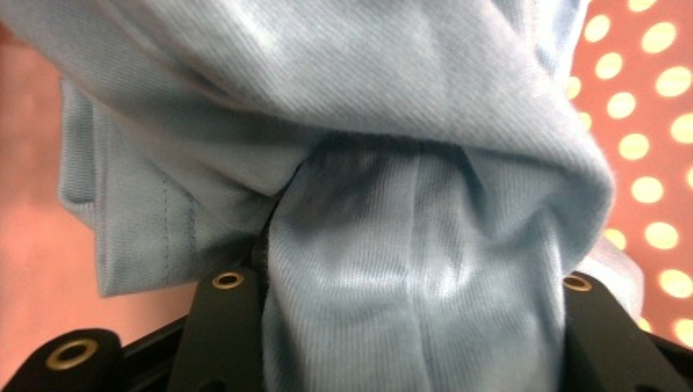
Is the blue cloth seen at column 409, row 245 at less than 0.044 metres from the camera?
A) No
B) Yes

A)

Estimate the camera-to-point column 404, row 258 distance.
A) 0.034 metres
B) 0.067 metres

B)

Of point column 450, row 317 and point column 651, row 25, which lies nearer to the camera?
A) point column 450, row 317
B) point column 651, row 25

A)

